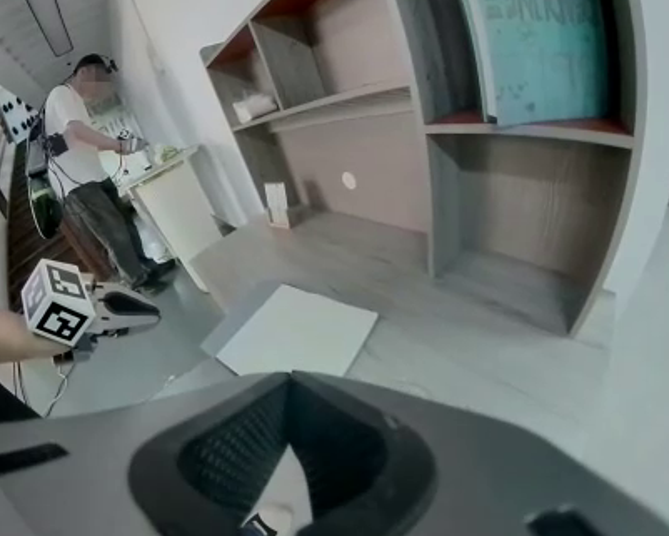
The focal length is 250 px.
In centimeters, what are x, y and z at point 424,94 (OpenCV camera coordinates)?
(12.8, -22.7, 29.1)

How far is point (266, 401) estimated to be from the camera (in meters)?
0.088

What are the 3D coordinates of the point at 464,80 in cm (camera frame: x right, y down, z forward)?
(22.0, -29.0, 33.0)

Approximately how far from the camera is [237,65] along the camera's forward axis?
598 mm

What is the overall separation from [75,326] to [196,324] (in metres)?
1.182

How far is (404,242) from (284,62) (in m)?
0.484

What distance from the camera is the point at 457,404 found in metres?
0.300

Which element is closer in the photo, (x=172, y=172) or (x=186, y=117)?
(x=172, y=172)

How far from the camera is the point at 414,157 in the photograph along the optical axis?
0.490 meters

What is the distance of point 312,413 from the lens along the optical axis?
0.092 m

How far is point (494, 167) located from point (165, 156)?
1420mm

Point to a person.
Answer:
(94, 167)

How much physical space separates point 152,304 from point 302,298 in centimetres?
28.9

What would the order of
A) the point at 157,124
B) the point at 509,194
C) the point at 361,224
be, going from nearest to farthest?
the point at 509,194 → the point at 361,224 → the point at 157,124

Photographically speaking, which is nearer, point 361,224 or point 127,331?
point 127,331

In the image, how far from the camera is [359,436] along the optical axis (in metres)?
0.074

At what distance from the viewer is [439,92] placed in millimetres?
313

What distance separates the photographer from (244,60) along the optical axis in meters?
0.599
